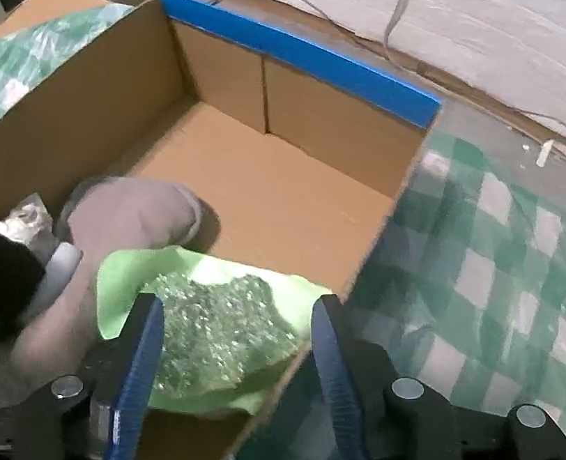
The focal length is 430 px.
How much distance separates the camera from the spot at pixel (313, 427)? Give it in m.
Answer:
About 0.244 m
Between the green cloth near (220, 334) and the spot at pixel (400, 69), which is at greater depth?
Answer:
The spot at pixel (400, 69)
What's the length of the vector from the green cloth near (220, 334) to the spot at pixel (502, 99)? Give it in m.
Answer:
About 0.849 m
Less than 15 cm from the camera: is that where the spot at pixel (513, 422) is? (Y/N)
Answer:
Y
